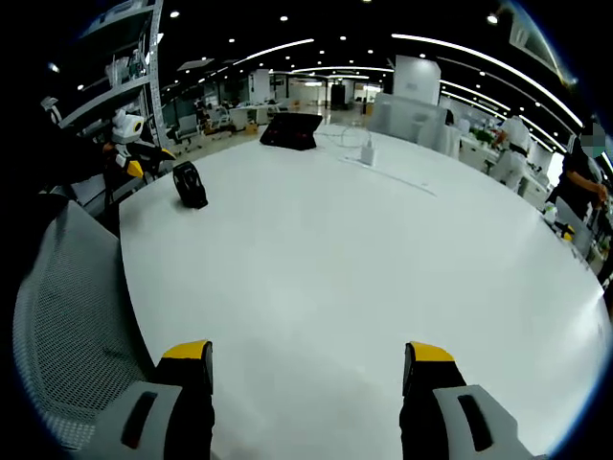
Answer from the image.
Checking: how far is point column 313, row 360 from my camera right now? I need it in centimetres. No need to be exact. Tell me briefly.
Answer: 16 cm from the camera.
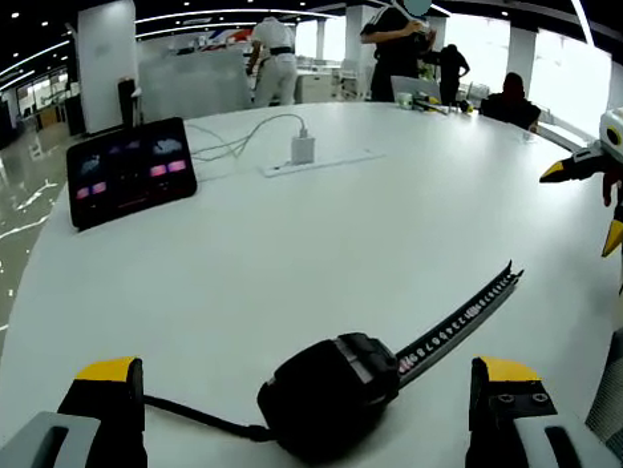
Checking: how far is point column 152, row 44 from my camera right now? I need it in centimetres. No need to be exact. Tell me briefly.
Answer: 394 cm from the camera.
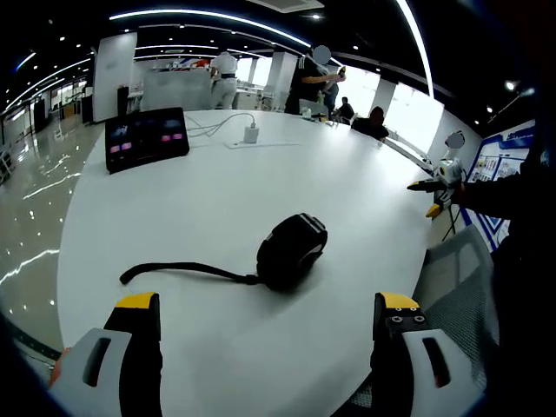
Checking: how far is point column 194, row 332 from my camera right now? I need it in centimetres. No need to be exact. Tell me briefly.
Answer: 15 cm from the camera.
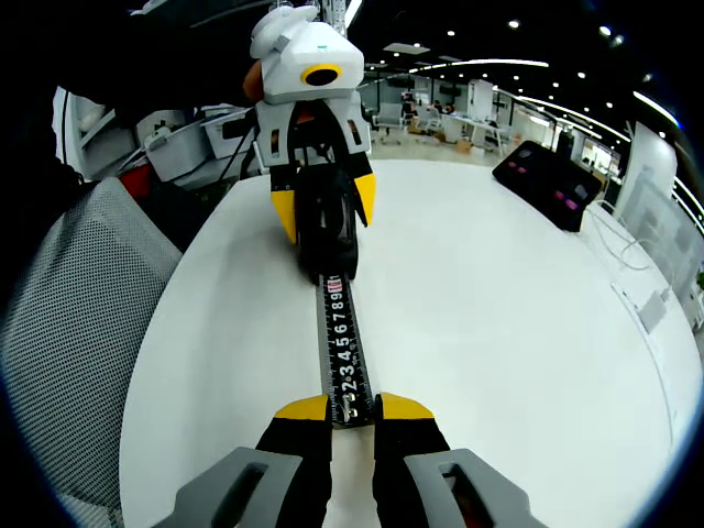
Checking: how far is point column 494, row 394 from my camera right now? I need it in centimetres. No need to be exact. Tell me briefly.
Answer: 12 cm from the camera.
